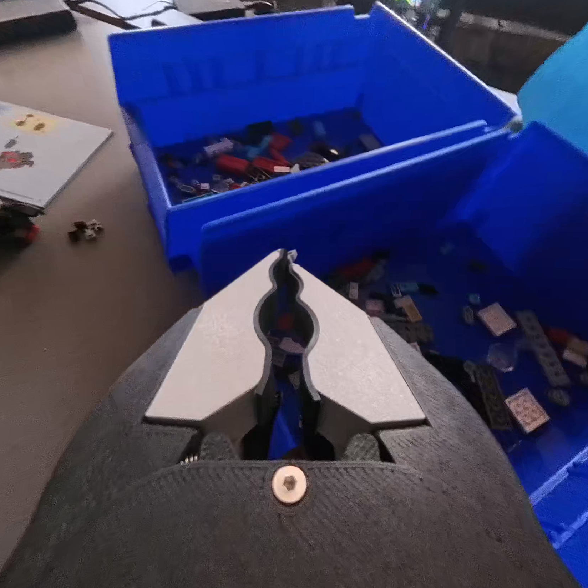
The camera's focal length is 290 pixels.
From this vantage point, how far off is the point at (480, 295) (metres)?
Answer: Roughly 0.271 metres from the viewpoint.
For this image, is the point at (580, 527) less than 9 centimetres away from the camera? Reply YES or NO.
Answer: NO
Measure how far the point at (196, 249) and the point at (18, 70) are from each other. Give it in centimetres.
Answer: Looks like 42.4 centimetres.
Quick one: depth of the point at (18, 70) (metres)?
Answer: Somewhere near 0.366 metres.
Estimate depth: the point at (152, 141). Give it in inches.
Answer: Close to 12.3 inches.
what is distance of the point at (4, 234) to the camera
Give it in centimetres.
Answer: I'd estimate 24.0 centimetres.
